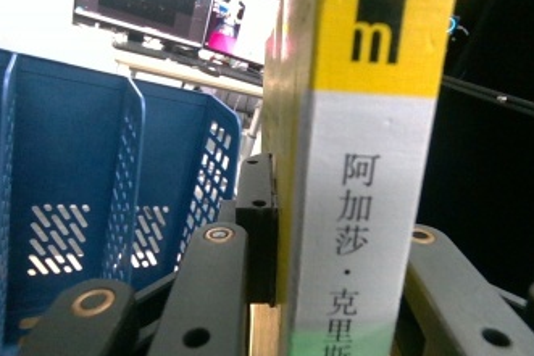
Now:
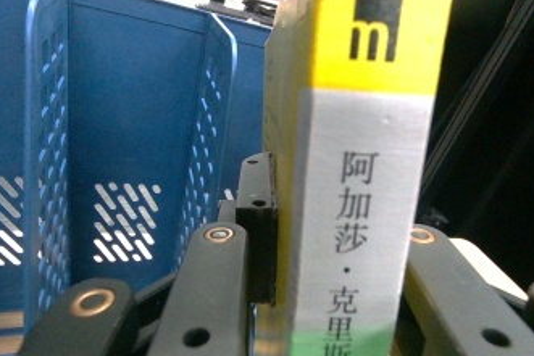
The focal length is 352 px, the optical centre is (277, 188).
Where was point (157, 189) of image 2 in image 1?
[86, 208]
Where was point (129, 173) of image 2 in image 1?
[62, 195]
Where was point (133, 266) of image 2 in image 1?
[64, 277]
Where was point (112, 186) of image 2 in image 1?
[47, 207]
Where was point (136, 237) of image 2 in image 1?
[67, 251]
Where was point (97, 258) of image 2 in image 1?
[31, 272]
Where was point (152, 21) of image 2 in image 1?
[81, 82]
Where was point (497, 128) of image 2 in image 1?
hidden
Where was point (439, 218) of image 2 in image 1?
hidden
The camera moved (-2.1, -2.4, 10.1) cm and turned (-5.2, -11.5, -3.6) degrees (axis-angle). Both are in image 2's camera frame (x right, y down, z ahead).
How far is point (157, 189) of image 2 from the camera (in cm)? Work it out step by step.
In image 1: (86, 208)
Lens distortion: small
Without the rotation = (86, 208) rotated by (5.2, 11.5, 3.6) degrees = (170, 167)
Parallax in y = 167 - 189 = -22 px
Pixels from centre = 167 - 188 = -21 px
Depth = (focal length × move down - pixels from centre × move ahead) / parallax = (352 × (-2.4) - (-21) × 10.1) / (-22) = (-844.8 - (-212.1)) / (-22) = -632.7 / (-22) = 28.8 cm
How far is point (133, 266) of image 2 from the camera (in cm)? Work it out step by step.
In image 1: (64, 277)
Lens distortion: small
Without the rotation = (64, 277) rotated by (5.2, 11.5, 3.6) degrees = (150, 227)
Parallax in y = 227 - 266 = -39 px
Pixels from centre = 227 - 188 = 39 px
Depth = (focal length × move down - pixels from centre × move ahead) / parallax = (352 × (-2.4) - 39 × 10.1) / (-39) = (-844.8 - 393.9) / (-39) = -1238.7 / (-39) = 31.8 cm
